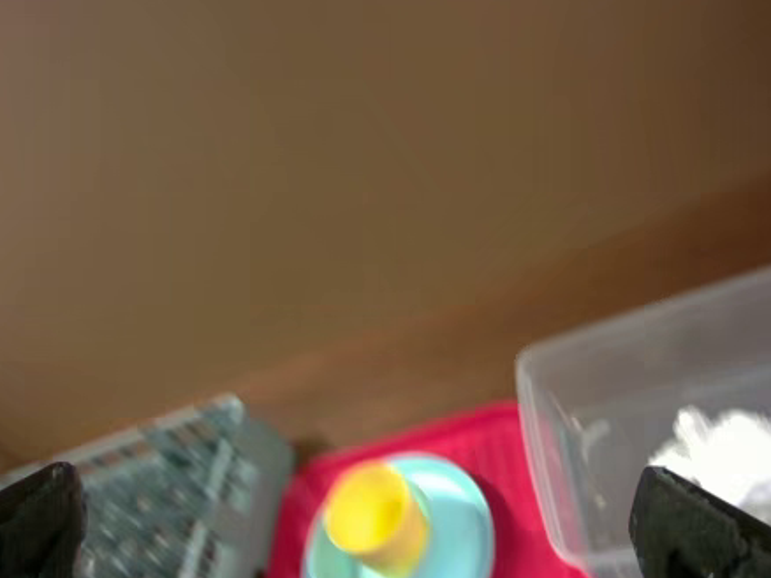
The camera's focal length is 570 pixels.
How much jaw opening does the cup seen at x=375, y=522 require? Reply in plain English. 8.7cm or so.
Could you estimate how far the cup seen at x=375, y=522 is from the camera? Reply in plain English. Looks like 44.7cm.
